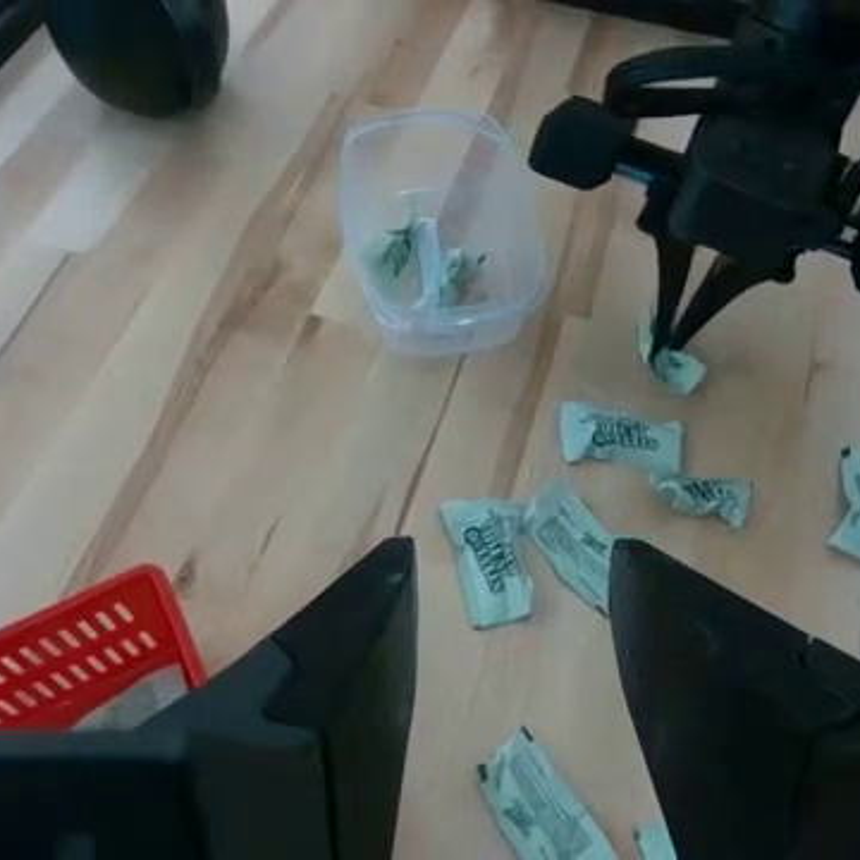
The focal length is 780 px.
how do i move the hand so it points straight at the red basket seen at (48,667), left/right and up/down
Answer:
Left 0.163 metres; down 0.128 metres.
Give the along-axis distance from the fingertip plane to the crinkly green-and-white packet seen at (612,438).
Answer:
0.257 metres.
Sideways, where's the crinkly green-and-white packet seen at (612,438) compared to the fingertips?
Answer:
Right 0.070 metres.
How far must the end effector move forward until its tips are level with the red basket seen at (48,667)?
Answer:
0.150 metres.
